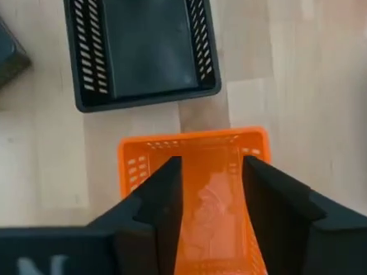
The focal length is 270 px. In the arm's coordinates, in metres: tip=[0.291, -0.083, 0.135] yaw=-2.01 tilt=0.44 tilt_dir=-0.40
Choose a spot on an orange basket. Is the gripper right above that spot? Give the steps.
Orange basket: at (194, 153)
Where the gripper would land: (203, 158)
Offset right in the image ≈ -0.009 m
Offset up in the image ≈ 0.006 m
Image right, in the arm's axes = (cos(yaw), sin(yaw)) = (cos(-2.01), sin(-2.01)) = (-0.425, -0.905)
Image up, in the arm's axes = (-sin(yaw), cos(yaw)) = (0.905, -0.425)
Move = offset right × image right + offset up × image up = -0.009 × (-0.425, -0.905) + 0.006 × (0.905, -0.425) = (0.009, 0.006) m
New position = tip + move = (0.291, -0.083) + (0.009, 0.006) = (0.300, -0.077) m
Length of the move = √(0.009² + 0.006²) = 0.011 m
Lined up (within 0.02 m)? 0.011 < 0.02, so yes
